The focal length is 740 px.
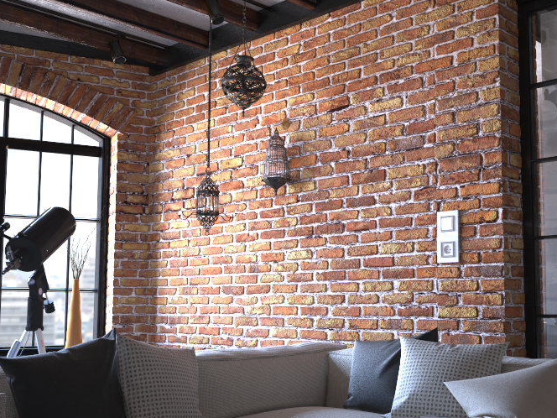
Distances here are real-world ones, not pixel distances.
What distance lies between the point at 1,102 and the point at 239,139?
131ft

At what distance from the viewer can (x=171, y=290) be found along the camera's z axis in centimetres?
529

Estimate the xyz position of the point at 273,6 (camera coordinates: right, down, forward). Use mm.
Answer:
(-30, -1262, 4696)

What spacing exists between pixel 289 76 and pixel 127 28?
130cm

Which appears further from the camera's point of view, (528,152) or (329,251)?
(329,251)

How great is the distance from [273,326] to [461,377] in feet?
5.78

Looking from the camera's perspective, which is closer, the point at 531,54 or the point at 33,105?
the point at 531,54

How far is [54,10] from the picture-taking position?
16.1 feet

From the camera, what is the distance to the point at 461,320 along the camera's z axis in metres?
3.53

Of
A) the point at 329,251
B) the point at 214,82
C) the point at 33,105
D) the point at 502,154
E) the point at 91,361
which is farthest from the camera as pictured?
the point at 33,105

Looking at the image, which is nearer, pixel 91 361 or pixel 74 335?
pixel 91 361

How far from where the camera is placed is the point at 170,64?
17.9ft

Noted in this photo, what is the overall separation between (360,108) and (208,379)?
1.77 metres

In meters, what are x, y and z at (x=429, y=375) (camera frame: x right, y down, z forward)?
(0.61, 0.68, 2.96)

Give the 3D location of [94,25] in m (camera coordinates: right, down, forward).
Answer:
(-1.21, -1.21, 5.09)

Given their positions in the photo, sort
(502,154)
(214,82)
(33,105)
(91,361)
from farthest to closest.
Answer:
(33,105) → (214,82) → (502,154) → (91,361)

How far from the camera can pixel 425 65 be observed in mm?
3836

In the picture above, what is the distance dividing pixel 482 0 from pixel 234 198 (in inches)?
80.2

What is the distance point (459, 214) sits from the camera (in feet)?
11.8

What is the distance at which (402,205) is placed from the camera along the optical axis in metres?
3.87

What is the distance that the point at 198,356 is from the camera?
128 inches

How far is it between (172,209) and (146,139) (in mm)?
631

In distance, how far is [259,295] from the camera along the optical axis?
15.2 ft
